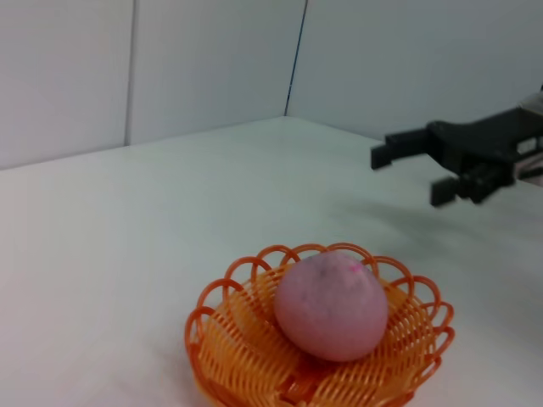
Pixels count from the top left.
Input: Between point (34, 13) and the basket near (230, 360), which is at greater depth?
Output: point (34, 13)
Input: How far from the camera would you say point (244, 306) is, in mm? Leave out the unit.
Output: 317
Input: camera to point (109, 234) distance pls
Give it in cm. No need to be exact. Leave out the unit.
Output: 41
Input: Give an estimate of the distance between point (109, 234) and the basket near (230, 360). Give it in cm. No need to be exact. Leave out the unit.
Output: 18
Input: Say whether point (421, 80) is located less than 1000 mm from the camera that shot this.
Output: Yes.
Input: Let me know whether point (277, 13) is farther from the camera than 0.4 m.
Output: Yes.
